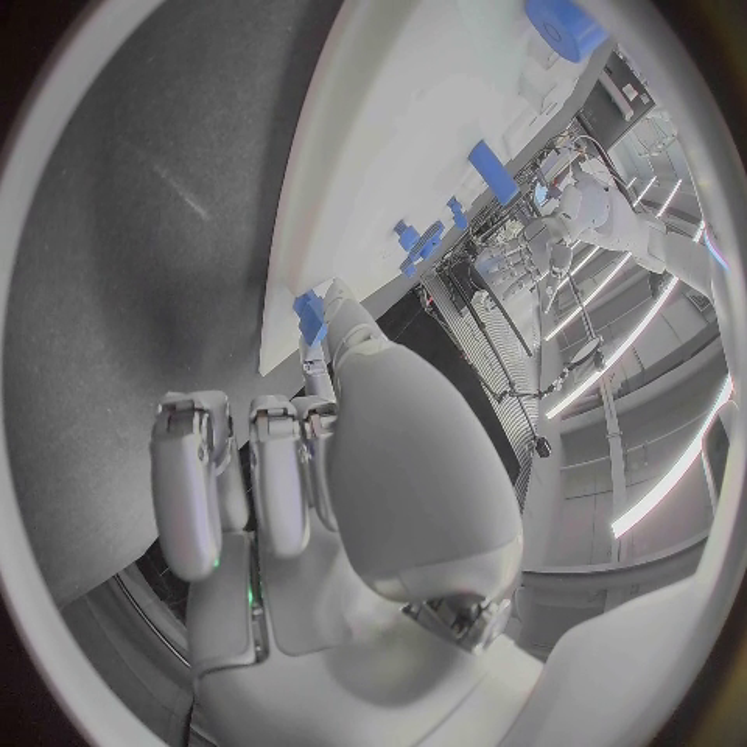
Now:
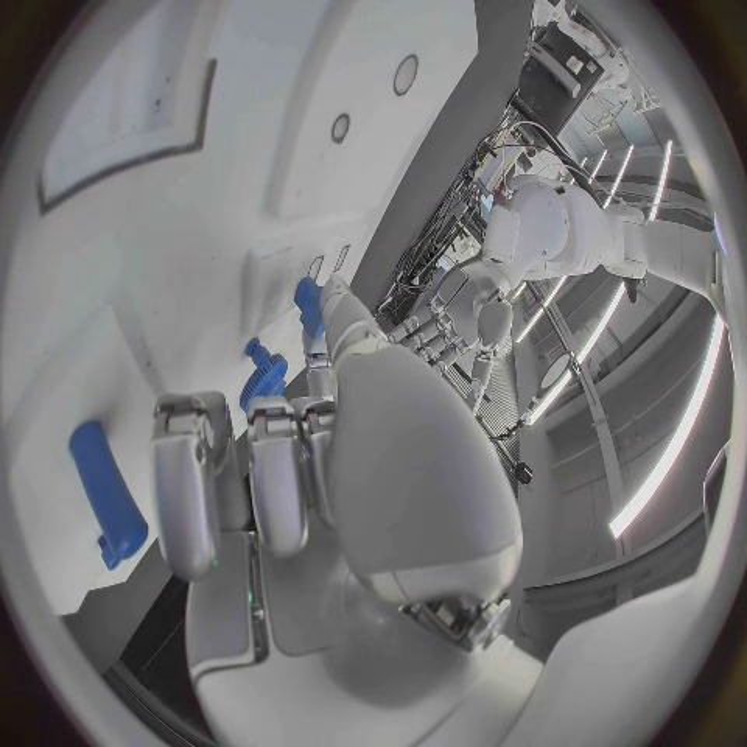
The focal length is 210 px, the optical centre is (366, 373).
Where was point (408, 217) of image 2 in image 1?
hidden
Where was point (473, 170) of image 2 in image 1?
[541, 160]
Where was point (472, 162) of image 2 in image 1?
[541, 153]
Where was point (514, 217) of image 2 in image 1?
[578, 193]
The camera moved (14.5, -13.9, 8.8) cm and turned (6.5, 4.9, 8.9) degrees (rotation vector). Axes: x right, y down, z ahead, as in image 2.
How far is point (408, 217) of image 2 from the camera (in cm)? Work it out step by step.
Same point in image 1: hidden, so can't triangulate
Estimated depth ≈ 31.2 cm
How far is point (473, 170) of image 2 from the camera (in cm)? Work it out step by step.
Same point in image 1: (541, 160)
Lens distortion: too large to triangulate
Estimated depth ≈ 41.2 cm
